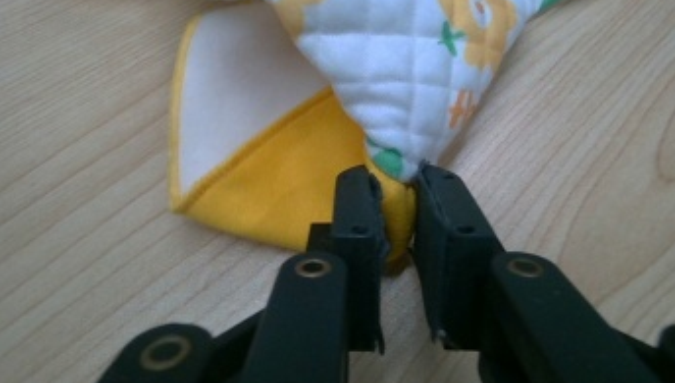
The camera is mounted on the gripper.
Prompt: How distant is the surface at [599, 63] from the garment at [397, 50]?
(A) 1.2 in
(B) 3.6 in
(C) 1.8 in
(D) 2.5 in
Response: B

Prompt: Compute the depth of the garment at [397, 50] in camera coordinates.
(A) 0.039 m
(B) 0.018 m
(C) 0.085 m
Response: C

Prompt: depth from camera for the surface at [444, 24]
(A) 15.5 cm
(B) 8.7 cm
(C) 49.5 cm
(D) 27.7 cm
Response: B

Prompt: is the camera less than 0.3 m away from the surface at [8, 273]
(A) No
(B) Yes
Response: B

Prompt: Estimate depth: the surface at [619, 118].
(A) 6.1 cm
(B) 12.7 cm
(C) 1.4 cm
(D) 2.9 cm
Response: B

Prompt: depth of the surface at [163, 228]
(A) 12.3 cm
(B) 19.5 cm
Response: A

